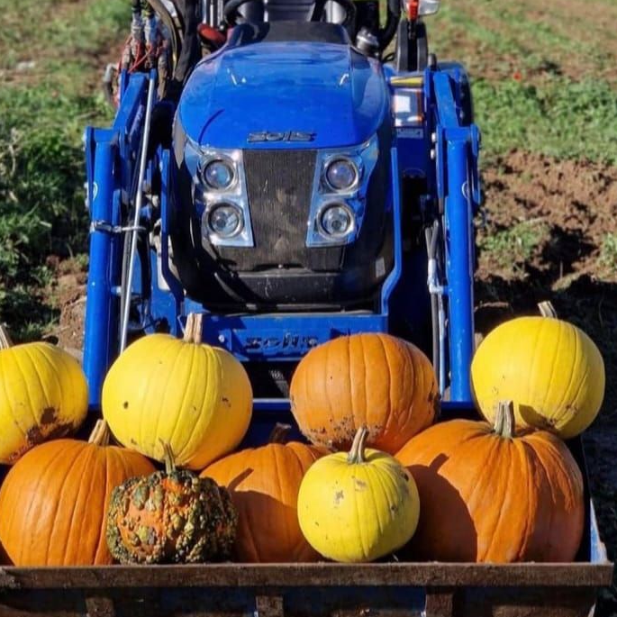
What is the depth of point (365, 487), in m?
3.371
